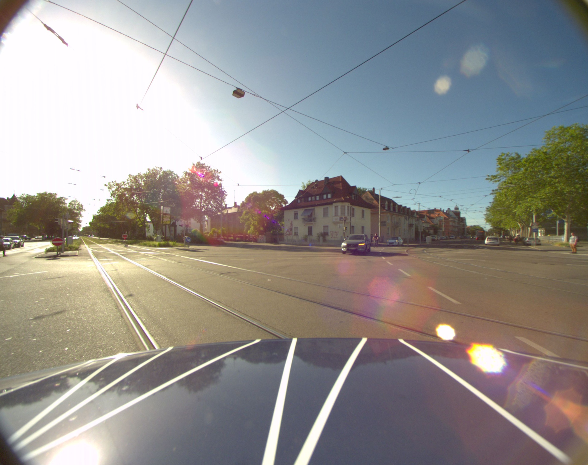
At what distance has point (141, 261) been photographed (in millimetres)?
13023

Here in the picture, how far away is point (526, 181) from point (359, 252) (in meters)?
32.8

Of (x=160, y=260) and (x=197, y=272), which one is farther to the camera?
(x=160, y=260)

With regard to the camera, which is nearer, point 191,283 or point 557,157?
point 191,283

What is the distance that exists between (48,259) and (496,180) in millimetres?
60144

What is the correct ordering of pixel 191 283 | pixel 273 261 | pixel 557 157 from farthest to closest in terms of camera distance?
pixel 557 157, pixel 273 261, pixel 191 283

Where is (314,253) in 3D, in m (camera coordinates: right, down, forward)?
(1.87, 1.80, 20.46)

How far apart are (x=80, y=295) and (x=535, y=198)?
151 ft

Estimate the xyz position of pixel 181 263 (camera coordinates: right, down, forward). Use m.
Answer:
(-6.77, 1.69, 12.31)

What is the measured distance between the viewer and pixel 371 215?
2002 inches

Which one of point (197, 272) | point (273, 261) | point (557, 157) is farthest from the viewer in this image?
point (557, 157)

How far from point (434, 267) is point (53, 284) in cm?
1619

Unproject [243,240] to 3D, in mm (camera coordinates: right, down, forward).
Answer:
(-13757, 1582, 54784)

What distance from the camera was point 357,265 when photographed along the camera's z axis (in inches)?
446

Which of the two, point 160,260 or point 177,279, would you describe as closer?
point 177,279

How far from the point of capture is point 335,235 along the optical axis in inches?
1435

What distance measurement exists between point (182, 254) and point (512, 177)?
4870cm

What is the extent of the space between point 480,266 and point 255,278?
1183 centimetres

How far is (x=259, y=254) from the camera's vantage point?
1734cm

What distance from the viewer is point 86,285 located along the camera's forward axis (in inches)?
270

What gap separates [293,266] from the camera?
10.8 meters

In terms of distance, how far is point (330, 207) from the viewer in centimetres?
3713

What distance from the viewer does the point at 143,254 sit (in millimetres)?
18159
